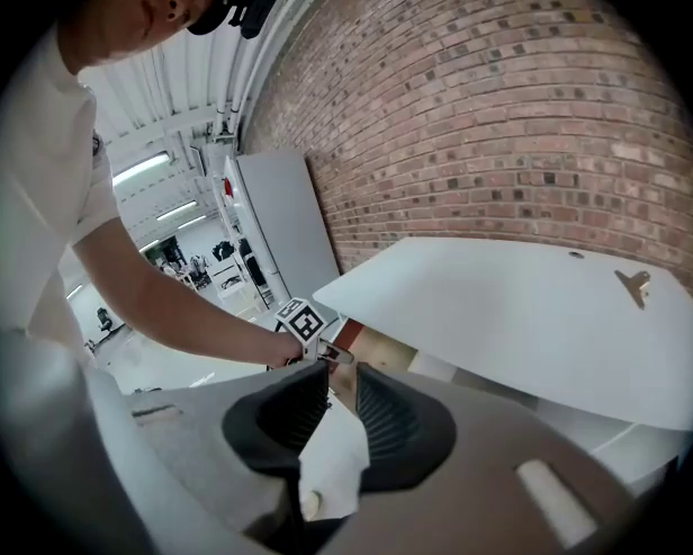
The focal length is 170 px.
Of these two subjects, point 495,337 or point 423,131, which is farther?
point 423,131

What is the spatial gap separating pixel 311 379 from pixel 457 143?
84.8 centimetres

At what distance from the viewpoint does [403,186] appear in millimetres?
778

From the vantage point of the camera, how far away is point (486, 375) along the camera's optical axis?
0.188m

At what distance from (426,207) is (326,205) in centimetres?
83.4

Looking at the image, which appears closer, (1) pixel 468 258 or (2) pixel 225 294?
(1) pixel 468 258

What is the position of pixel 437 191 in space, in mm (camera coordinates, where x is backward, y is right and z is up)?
(-668, 409, 385)

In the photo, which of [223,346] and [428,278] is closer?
[223,346]

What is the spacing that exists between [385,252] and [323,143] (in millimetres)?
939

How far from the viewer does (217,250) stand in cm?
429.4

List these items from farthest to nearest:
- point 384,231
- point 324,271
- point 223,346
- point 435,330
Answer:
point 324,271 > point 384,231 > point 435,330 > point 223,346

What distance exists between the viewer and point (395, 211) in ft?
2.897

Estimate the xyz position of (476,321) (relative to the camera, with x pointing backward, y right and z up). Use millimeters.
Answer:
(-281, 255, -86)

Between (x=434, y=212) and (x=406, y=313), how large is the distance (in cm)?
59.8

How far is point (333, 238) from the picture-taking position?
1.462 meters

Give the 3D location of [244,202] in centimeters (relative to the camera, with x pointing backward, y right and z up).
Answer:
(-95.6, -66.5, 49.6)

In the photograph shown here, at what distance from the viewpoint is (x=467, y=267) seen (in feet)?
1.489

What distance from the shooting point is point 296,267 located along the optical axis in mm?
1262

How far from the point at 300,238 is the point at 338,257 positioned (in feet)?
1.374

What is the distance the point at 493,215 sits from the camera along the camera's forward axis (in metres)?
0.532

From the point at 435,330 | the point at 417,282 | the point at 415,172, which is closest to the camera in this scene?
the point at 435,330

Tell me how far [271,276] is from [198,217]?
5.123m

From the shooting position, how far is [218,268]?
1718 millimetres
